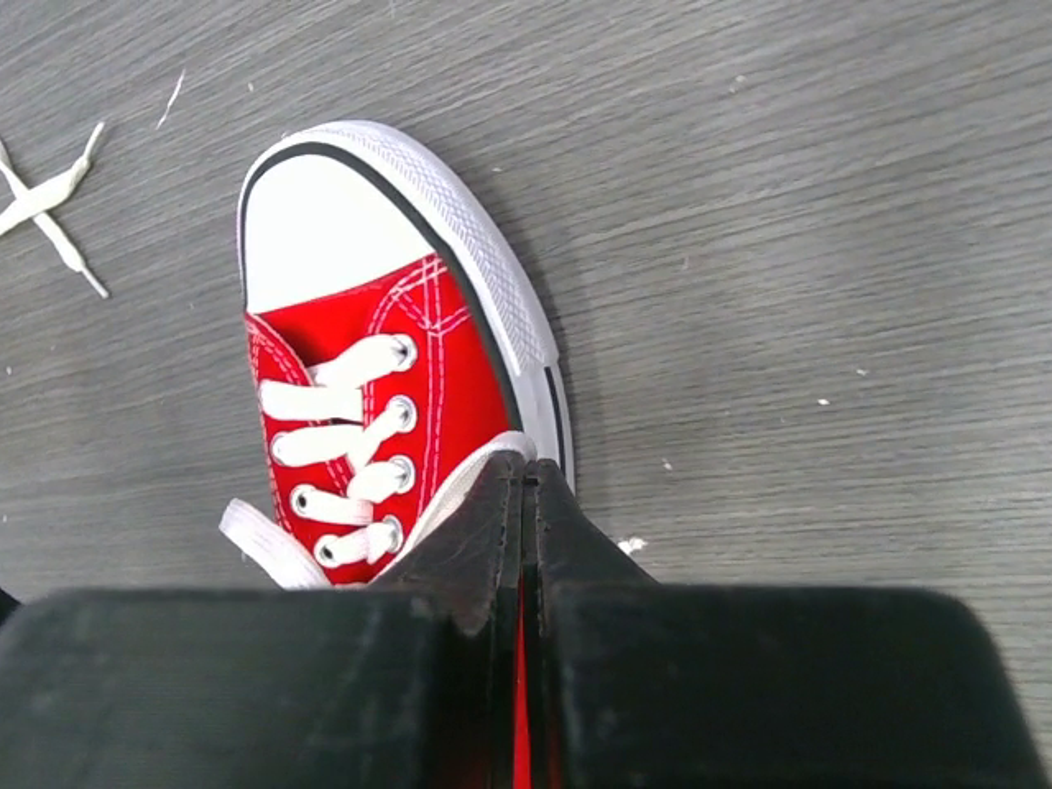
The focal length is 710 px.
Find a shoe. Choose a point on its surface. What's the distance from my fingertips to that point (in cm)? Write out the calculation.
Where the fingertips would meet: at (523, 477), depth ≈ 14.9 cm
Shoe: at (401, 336), depth ≈ 18.6 cm
Ahead = object depth − fingertip depth = 18.6 − 14.9 = 3.7 cm
Right of the fingertips ≈ -3.2 cm
Down from the fingertips ≈ -3.3 cm
Total distance = √(ahead² + right² + down²) = √(3.7² + (-3.2)² + (-3.3)²) = 5.9 cm
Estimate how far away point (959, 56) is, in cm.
16.4
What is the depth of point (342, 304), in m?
0.19
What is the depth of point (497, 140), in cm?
21.6
